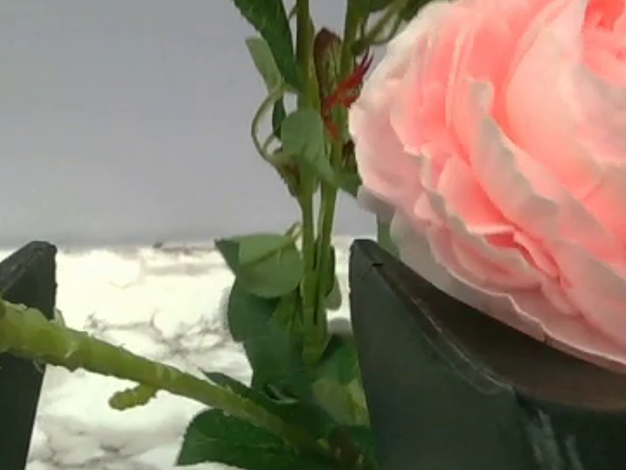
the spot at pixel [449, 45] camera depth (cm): 10.9
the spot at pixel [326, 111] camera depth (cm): 19.7
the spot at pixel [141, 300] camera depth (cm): 57.7
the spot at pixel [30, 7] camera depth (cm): 45.8
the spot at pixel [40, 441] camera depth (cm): 48.1
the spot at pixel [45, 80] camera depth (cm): 50.1
